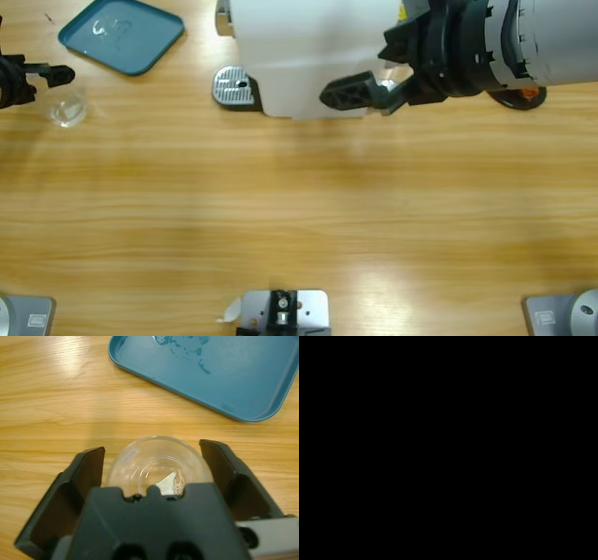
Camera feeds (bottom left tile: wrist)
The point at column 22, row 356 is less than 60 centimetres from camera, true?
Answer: Yes.
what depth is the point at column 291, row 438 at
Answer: Roughly 15.8 centimetres.
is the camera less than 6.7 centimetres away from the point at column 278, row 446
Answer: No.
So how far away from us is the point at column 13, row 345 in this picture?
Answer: Roughly 25.3 centimetres.
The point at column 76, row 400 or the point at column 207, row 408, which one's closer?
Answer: The point at column 207, row 408.
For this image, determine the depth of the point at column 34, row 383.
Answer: Roughly 22.9 centimetres.
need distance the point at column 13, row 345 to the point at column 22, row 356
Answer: Roughly 4.9 centimetres.
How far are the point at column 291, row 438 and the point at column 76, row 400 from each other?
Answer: Roughly 29.0 centimetres.
